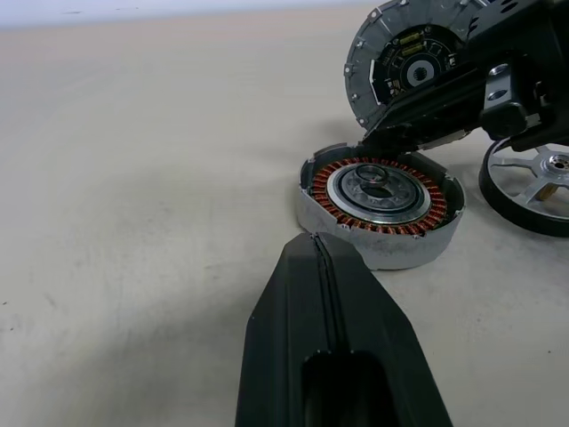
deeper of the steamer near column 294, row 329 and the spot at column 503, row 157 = steamer not visible
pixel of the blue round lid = blue round lid not visible
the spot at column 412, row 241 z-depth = 7 inches
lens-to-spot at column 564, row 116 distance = 6 inches
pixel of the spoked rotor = column 534, row 182
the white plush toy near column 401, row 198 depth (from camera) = white plush toy not found
